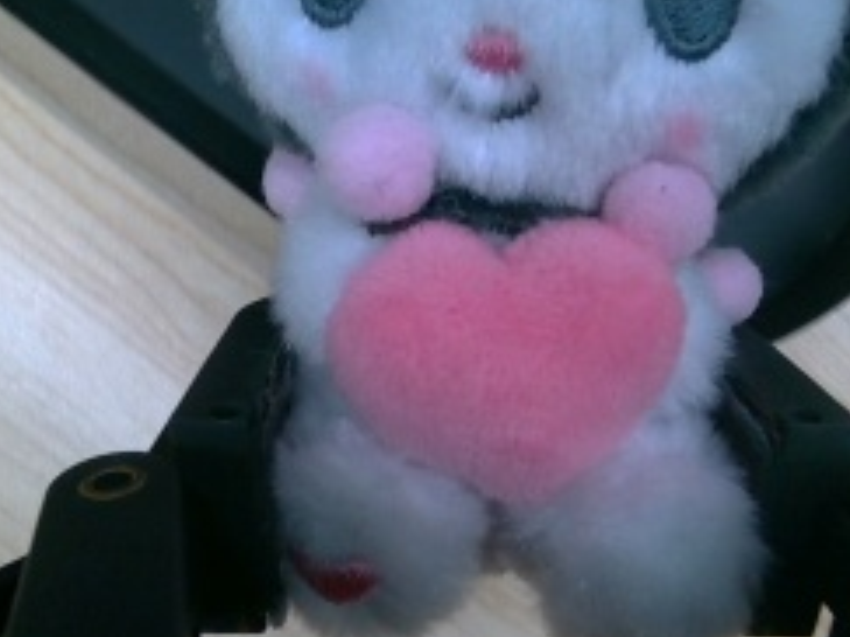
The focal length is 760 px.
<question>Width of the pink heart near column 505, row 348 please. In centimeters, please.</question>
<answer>2.6 centimeters</answer>
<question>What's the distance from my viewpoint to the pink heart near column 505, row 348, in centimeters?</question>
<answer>5.8 centimeters</answer>
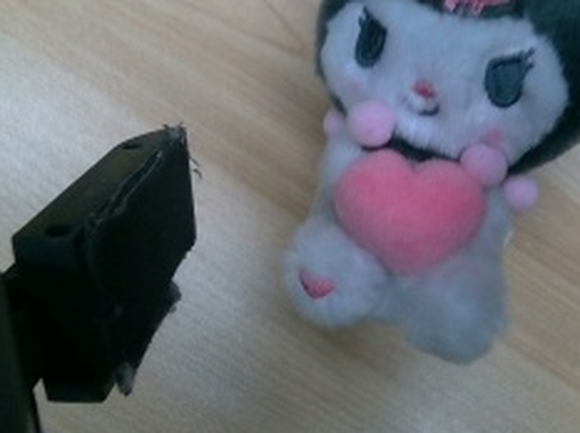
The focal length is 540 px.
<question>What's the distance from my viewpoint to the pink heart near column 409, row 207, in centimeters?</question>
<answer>11.1 centimeters</answer>
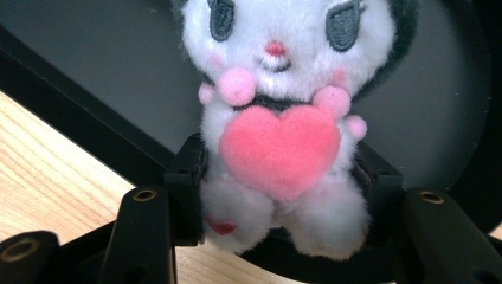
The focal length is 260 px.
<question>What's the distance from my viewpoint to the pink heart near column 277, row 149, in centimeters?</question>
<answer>5.8 centimeters</answer>
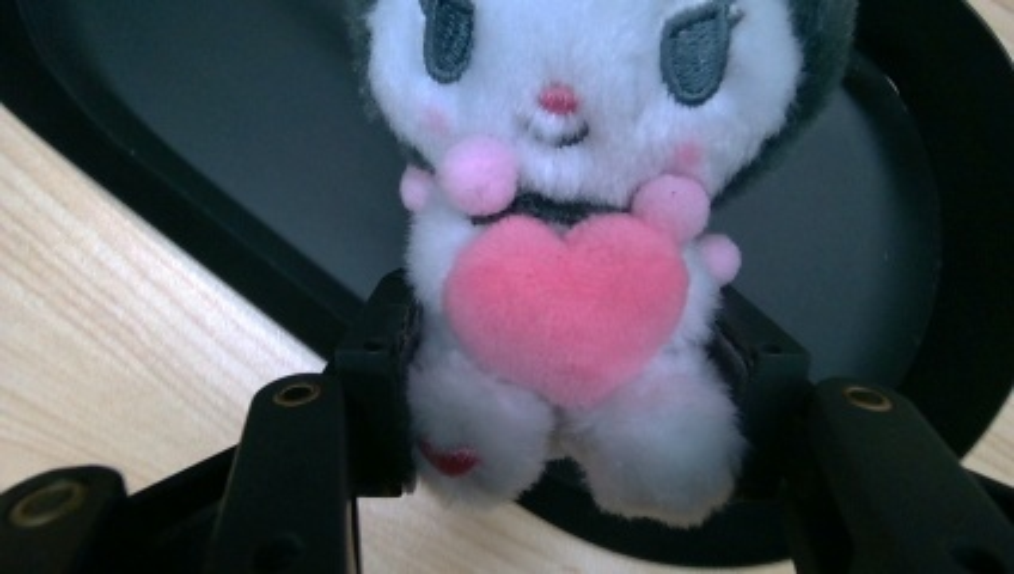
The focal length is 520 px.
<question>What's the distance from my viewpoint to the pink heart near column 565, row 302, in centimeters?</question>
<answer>5.7 centimeters</answer>
